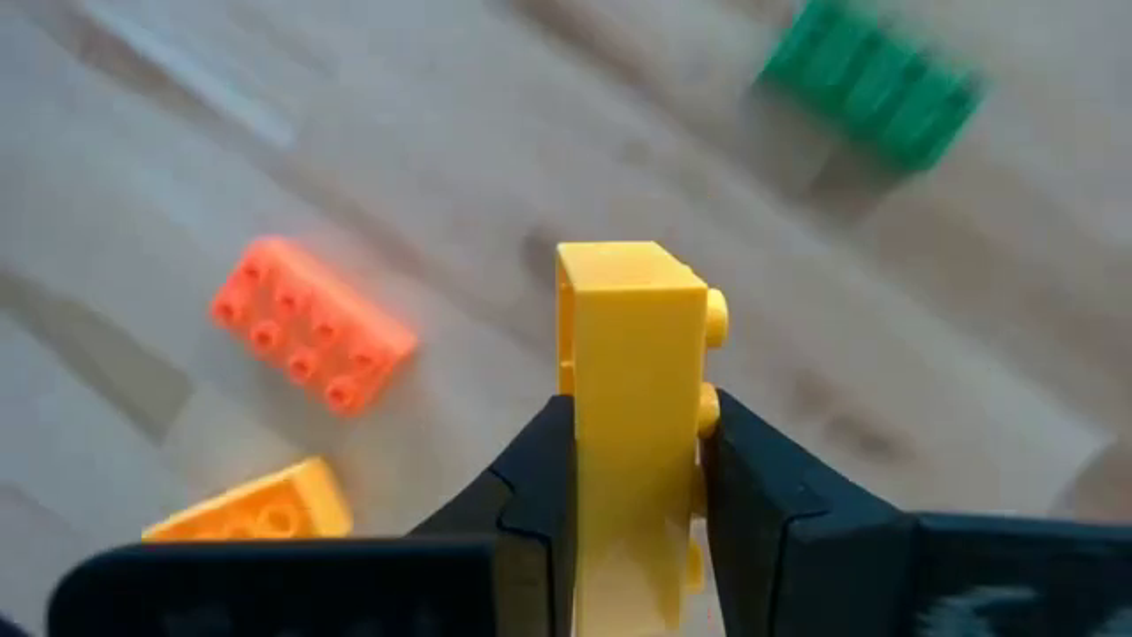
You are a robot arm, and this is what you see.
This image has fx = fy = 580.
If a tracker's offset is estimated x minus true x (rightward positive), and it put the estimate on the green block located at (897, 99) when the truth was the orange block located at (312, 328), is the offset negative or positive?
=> Positive
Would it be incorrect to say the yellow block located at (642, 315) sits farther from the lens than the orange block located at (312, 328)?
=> Yes
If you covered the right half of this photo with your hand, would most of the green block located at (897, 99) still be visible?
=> No
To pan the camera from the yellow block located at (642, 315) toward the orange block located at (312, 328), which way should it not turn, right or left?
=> Right
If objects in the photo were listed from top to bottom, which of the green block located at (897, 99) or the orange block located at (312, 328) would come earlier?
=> The green block
